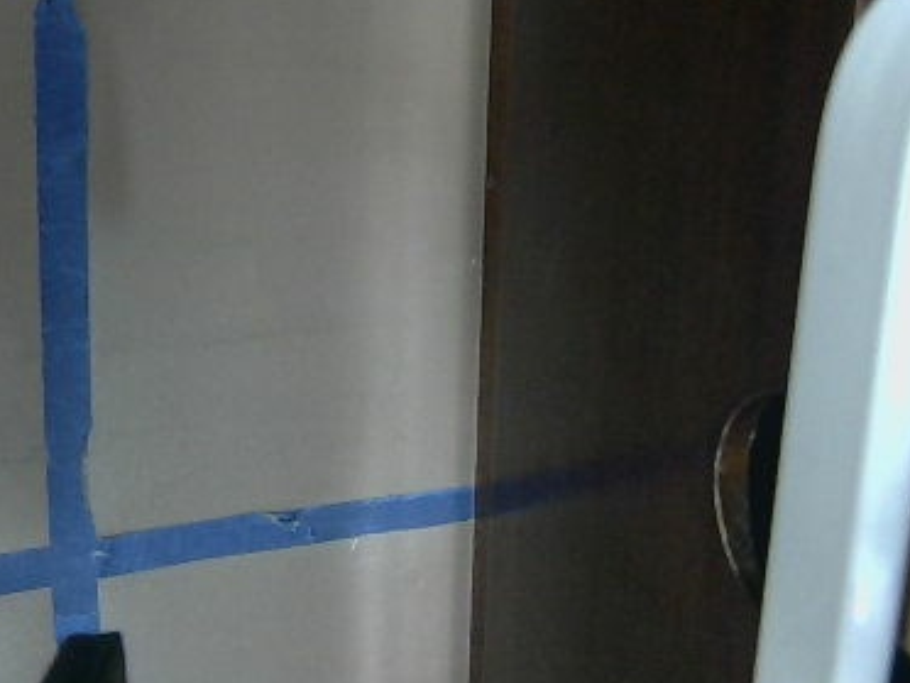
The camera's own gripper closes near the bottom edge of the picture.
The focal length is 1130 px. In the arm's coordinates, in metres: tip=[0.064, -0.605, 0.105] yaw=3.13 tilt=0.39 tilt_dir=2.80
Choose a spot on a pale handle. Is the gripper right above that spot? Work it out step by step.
Pale handle: pixel (884, 390)
Going straight down, the gripper lands at: (255, 389)
Offset right in the picture ~ 0.028 m
Offset up in the picture ~ 0.050 m
Picture right, in the arm's axes = (cos(yaw), sin(yaw)) = (cos(3.13), sin(3.13)) = (-1.000, 0.012)
Picture up, in the arm's axes = (-sin(yaw), cos(yaw)) = (-0.012, -1.000)
Move = offset right * picture right + offset up * picture up = 0.028 * (-1.000, 0.012) + 0.050 * (-0.012, -1.000) = (-0.029, -0.050) m
Goal = tip + move = (0.064, -0.605) + (-0.029, -0.050) = (0.035, -0.655) m
Distance to move = sqrt((-0.029)**2 + (-0.050)**2) = 0.058 m
Lined up (within 0.02 m)? 0.058 >= 0.02, so no
